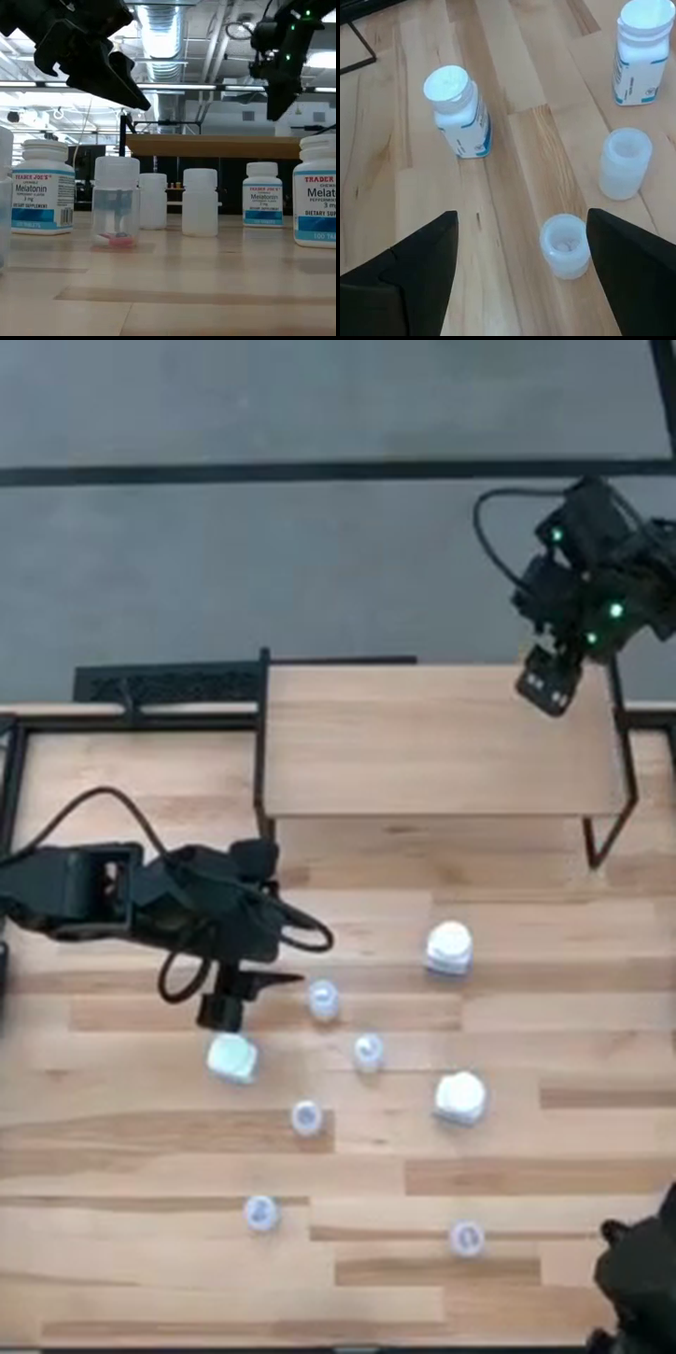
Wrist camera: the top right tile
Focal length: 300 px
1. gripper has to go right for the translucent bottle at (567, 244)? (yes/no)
yes
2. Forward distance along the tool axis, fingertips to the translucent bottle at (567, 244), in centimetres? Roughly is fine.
About 6 centimetres, forward only.
